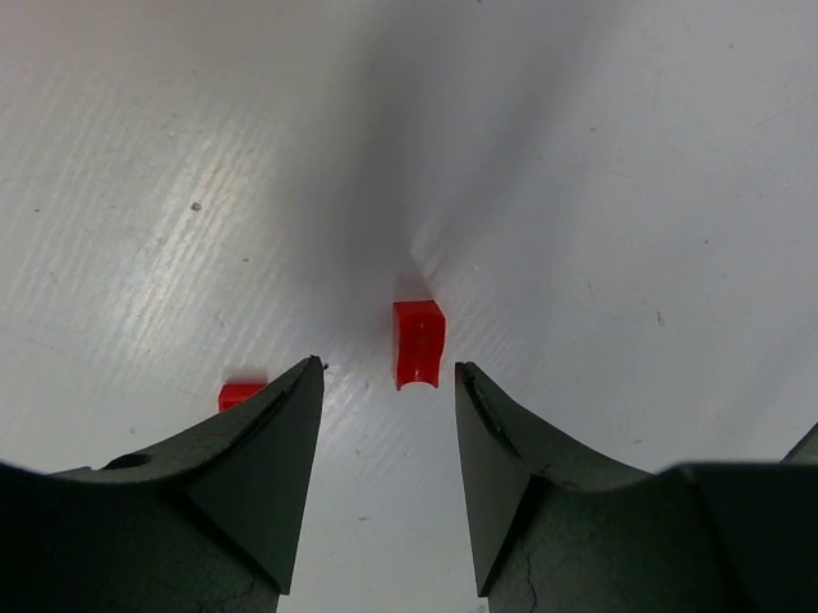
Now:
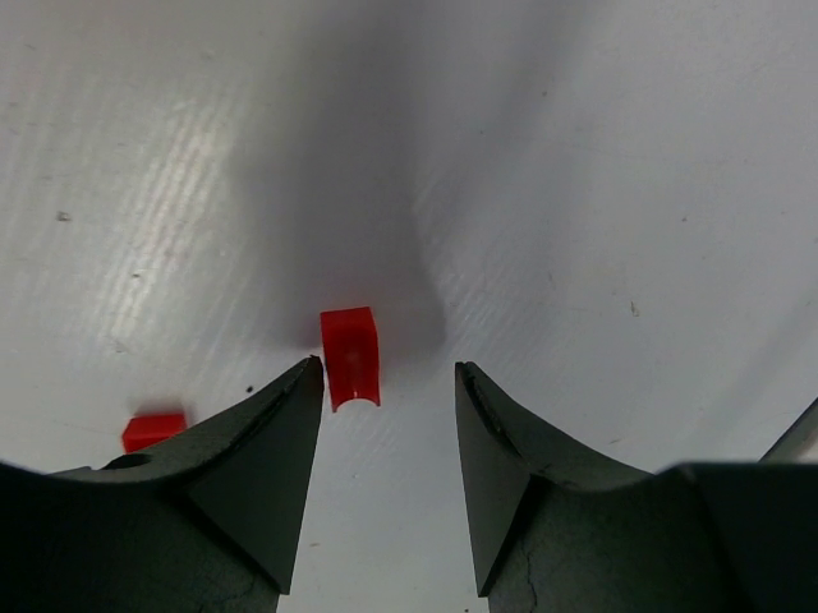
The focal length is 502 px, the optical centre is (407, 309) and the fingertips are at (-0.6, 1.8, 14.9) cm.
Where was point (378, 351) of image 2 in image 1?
[444, 338]
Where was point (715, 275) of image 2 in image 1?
[733, 291]
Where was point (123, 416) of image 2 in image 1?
[217, 383]
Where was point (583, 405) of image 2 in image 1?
[611, 404]
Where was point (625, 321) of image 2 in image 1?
[652, 328]
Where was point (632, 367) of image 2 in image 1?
[656, 370]
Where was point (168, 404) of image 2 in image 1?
[255, 374]
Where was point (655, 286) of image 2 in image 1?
[679, 299]
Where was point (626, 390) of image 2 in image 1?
[651, 392]
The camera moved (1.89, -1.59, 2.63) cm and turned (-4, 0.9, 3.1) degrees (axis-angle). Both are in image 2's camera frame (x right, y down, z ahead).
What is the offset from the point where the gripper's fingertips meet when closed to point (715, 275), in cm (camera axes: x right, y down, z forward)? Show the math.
Same point in image 1: (733, 291)
Lens distortion: small
Without the rotation = (733, 291) rotated by (4, -0.9, -3.1) degrees = (721, 239)
Disparity in y = 239 - 275 = -36 px
Pixels from centre = 239 - 309 = -70 px
Depth = (focal length × move down - pixels from centre × move ahead) / disparity = (502 × (-1.59) - (-70) × 2.63) / (-36) = (-798.18 - (-184.1)) / (-36) = -614.08 / (-36) = 17.1 cm
Right of the camera = (x - centre x) × depth / focal length = (715 - 407) × 17.1 / 502 = 10.5 cm
Down from the camera = (y - centre y) × depth / focal length = (275 - 309) × 17.1 / 502 = -1.2 cm
From the fingertips = (right, down, depth) - fingertips = (10.5, -1.2, 17.1) - (-0.6, 1.8, 14.9) = (11.1, -3.0, 2.2) cm
Between the fingers? no
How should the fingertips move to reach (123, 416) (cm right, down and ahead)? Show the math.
Same point in image 1: (217, 383)
Lens distortion: small
Without the rotation = (217, 383) rotated by (4, -0.9, -3.1) degrees = (213, 358)
Disparity in x = 213 - 123 = 90 px
Pixels from centre = 213 - 407 = -194 px
Depth = (focal length × move right - pixels from centre × move ahead) / disparity = (502 × 1.89 - (-194) × 2.63) / 90 = (948.78 - (-510.22)) / 90 = 1459 / 90 = 16.2 cm
Right of the camera = (x - centre x) × depth / focal length = (123 - 407) × 16.2 / 502 = -9.2 cm
Down from the camera = (y - centre y) × depth / focal length = (416 - 309) × 16.2 / 502 = 3.5 cm
From the fingertips = (right, down, depth) - fingertips = (-9.2, 3.5, 16.2) - (-0.6, 1.8, 14.9) = (-8.6, 1.7, 1.3) cm
Between the fingers? no
